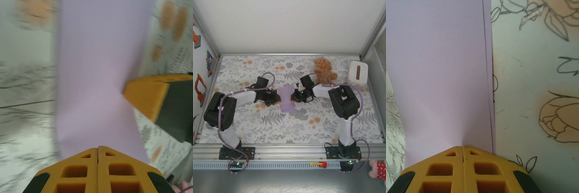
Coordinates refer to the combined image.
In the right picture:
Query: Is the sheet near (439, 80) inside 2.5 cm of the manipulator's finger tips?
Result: no
